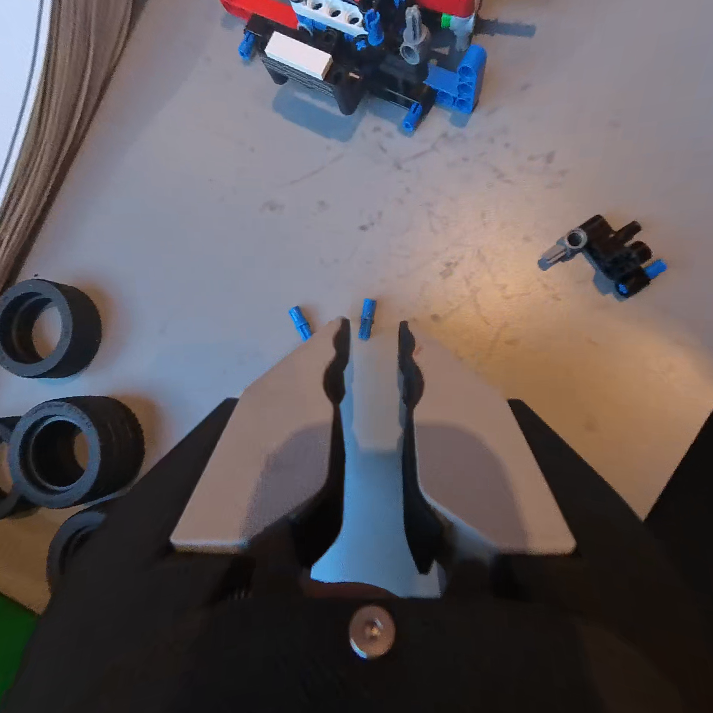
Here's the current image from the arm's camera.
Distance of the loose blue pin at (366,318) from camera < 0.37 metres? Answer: yes
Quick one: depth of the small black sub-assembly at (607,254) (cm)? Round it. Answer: 13 centimetres
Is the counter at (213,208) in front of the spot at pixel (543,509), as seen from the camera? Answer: no
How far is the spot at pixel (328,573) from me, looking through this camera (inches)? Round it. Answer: 6 inches
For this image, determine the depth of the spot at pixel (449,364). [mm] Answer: 105 millimetres
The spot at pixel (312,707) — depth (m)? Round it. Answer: 0.04 metres
